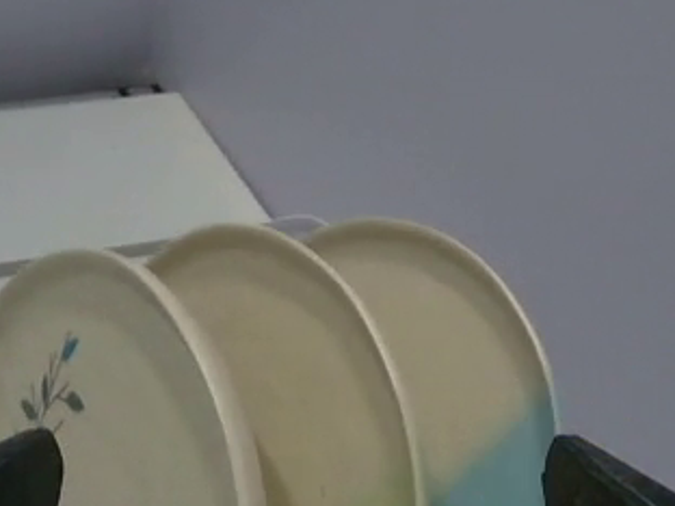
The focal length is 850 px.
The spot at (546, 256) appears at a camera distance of 43.3 cm.
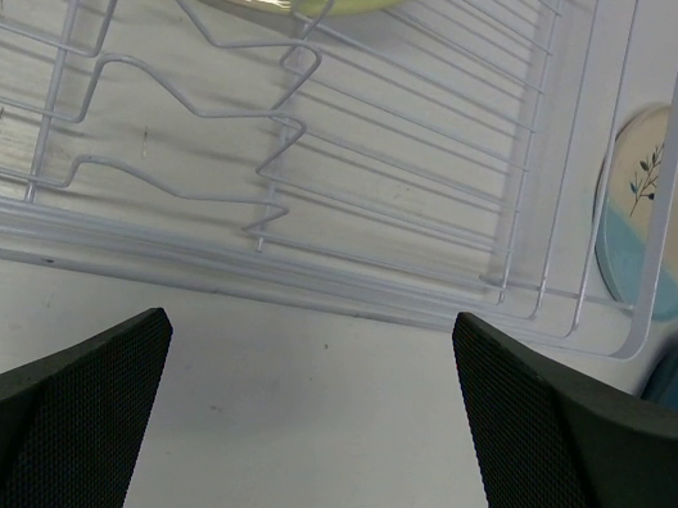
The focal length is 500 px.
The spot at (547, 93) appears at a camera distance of 40.2 cm.
